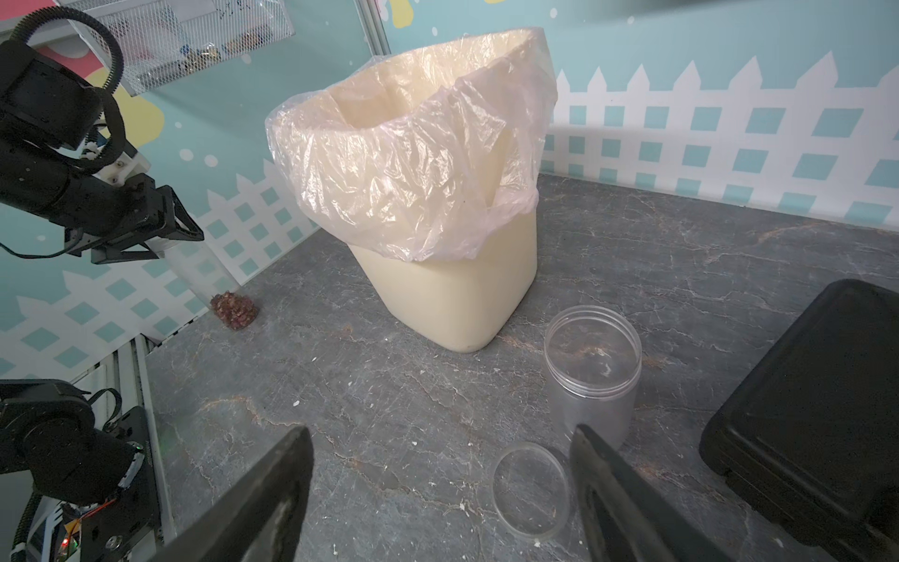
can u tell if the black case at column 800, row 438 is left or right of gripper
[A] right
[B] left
[A] right
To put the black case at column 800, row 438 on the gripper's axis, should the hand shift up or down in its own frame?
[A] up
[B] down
[B] down
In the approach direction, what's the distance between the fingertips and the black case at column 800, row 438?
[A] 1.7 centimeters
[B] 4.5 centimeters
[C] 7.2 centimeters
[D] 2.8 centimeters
[C] 7.2 centimeters
